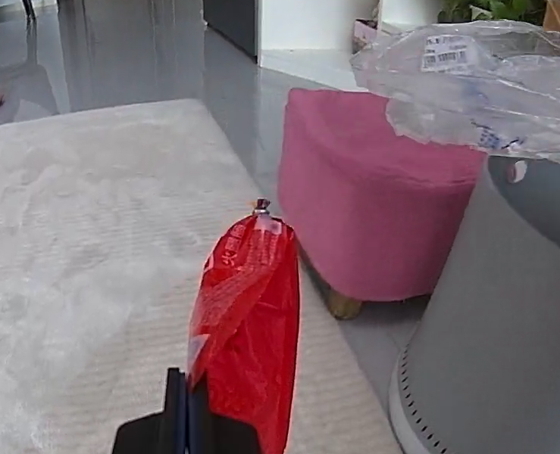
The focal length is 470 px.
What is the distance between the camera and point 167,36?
198.9 cm

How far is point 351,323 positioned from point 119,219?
1.329ft

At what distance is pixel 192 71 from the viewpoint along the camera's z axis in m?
1.49

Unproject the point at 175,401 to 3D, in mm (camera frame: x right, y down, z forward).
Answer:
(-23, 39, 98)

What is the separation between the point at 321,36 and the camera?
5.120ft

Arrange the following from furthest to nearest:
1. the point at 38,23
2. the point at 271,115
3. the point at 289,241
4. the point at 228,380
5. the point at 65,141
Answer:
1. the point at 38,23
2. the point at 271,115
3. the point at 65,141
4. the point at 289,241
5. the point at 228,380

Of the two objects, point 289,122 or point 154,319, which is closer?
point 154,319

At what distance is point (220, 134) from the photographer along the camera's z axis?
103.4 cm

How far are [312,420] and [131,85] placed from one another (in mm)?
1202

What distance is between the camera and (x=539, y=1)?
0.79 m

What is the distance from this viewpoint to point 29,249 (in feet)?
2.12

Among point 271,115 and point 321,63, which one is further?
point 321,63

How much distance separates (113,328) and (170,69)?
118.6cm

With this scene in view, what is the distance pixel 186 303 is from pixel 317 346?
0.18 metres

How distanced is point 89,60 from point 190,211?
1201mm

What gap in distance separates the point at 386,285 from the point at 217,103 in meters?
0.85

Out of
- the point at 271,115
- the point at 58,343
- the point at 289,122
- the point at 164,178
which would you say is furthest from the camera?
the point at 271,115

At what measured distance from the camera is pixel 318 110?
565 millimetres

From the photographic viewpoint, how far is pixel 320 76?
4.739ft

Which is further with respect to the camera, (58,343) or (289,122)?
(289,122)

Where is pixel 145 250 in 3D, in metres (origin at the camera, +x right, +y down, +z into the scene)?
(-0.198, 0.033, 0.669)

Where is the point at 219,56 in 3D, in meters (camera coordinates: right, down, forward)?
(-0.208, -0.649, 1.671)

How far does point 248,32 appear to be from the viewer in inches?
62.20
